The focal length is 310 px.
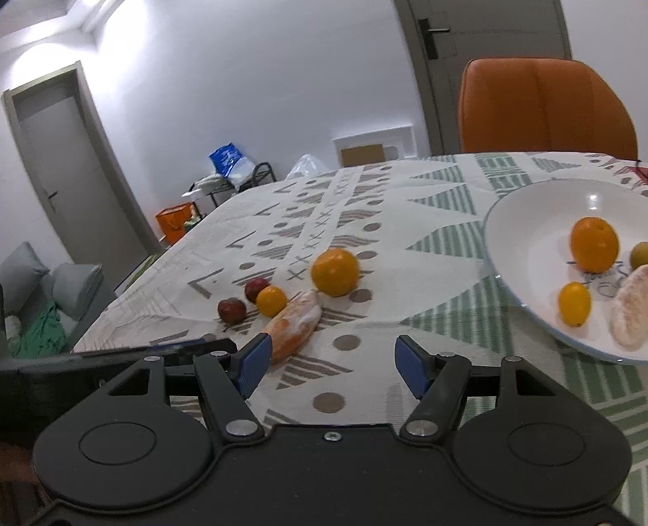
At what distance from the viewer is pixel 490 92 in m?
0.504

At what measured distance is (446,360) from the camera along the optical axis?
87 millimetres

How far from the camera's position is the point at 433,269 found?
0.225 m

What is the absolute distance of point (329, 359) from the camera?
191mm

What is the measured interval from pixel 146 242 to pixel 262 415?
111.92 inches

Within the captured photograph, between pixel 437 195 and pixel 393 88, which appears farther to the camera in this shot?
pixel 393 88

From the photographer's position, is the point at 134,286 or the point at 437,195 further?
the point at 134,286

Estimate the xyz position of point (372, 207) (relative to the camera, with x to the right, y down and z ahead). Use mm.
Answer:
(53, -60, 327)

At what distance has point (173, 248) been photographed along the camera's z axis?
1.491 feet

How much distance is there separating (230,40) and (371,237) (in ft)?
6.024

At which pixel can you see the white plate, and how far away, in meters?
(526,241), 0.200 meters

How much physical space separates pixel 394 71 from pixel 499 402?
1.637m

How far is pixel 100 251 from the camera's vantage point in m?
2.084

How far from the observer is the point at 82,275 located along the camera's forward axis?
1.226 m

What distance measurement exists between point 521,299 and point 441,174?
0.884 ft

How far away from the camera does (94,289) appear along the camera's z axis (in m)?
1.239

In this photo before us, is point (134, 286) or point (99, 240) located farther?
point (99, 240)

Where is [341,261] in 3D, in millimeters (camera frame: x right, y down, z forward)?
(13, -1, 228)
